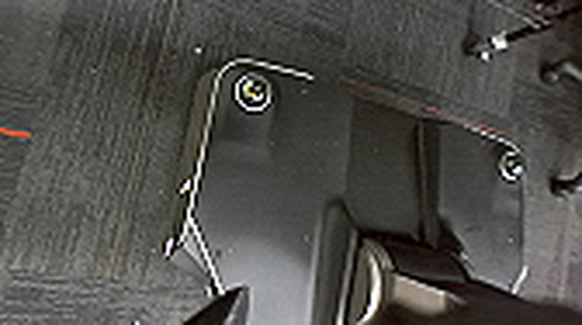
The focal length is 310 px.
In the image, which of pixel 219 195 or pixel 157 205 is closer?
pixel 219 195

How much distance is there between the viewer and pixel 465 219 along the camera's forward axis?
572mm

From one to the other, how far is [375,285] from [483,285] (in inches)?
5.90

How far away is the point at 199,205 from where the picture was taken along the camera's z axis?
1.364 feet

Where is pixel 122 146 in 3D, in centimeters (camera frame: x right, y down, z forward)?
(-34.2, -5.1, 64.6)

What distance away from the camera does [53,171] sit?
1.983ft

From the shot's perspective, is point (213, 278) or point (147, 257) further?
point (147, 257)

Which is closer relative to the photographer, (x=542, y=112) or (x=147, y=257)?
(x=147, y=257)

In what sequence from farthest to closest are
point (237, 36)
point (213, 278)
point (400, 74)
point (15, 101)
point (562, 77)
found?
point (562, 77) → point (400, 74) → point (237, 36) → point (15, 101) → point (213, 278)

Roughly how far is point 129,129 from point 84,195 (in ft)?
0.522

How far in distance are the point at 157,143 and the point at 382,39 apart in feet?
2.150

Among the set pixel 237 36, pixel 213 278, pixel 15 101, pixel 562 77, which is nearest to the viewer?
pixel 213 278

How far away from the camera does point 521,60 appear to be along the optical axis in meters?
1.046

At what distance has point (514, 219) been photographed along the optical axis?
61.5 cm

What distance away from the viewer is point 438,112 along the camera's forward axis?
0.927 m

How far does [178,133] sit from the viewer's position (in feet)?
2.241

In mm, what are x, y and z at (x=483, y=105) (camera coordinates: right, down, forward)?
(627, -211, 987)

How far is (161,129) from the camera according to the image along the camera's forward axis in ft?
2.200

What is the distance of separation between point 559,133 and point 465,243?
0.892 meters

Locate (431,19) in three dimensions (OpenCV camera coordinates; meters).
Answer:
(0.429, -0.454, 0.919)

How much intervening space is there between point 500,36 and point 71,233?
1203mm

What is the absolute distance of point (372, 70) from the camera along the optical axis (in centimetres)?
85.1

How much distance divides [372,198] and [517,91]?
864 millimetres
